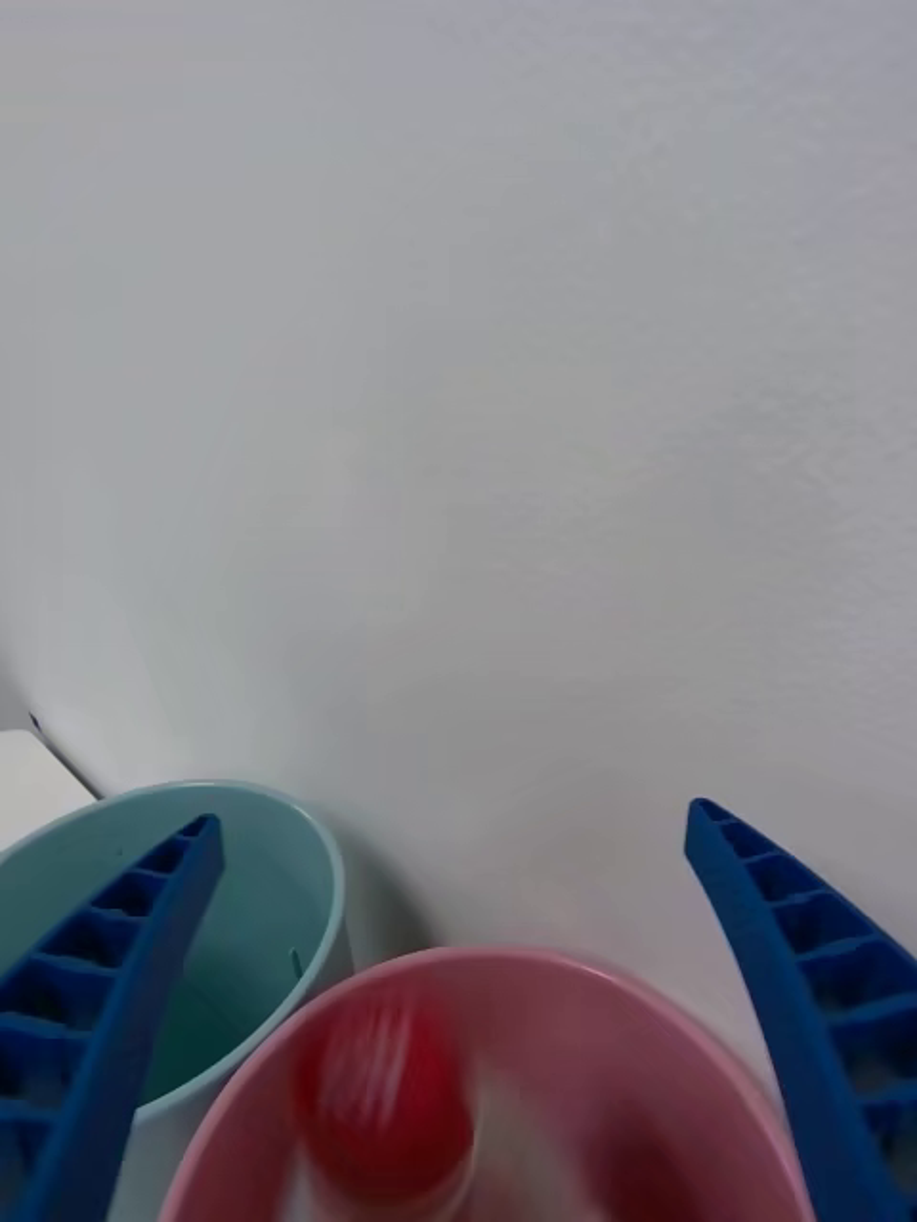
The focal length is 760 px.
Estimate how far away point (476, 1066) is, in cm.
27.3
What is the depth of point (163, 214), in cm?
27.4
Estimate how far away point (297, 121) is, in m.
0.208
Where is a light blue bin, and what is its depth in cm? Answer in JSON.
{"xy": [249, 938], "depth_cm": 37.3}
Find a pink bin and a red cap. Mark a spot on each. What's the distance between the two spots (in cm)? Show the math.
Pink bin: at (572, 1020), depth: about 25.0 cm
Red cap: at (384, 1108), depth: about 26.2 cm
Offset across the image: about 7.4 cm
Depth offset = 26.2 - 25.0 = 1.2 cm
Total distance = sqrt(offset across the image^2 + depth offset^2) = sqrt(7.4^2 + 1.2^2) = 7.5 cm
